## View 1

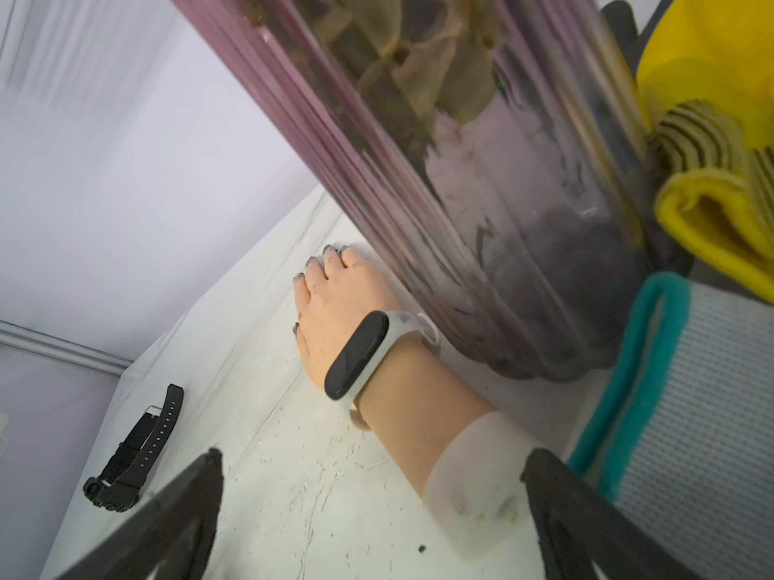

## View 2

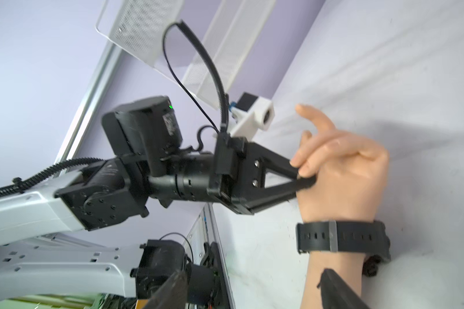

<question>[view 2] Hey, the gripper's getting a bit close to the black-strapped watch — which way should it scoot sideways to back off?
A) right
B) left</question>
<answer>B</answer>
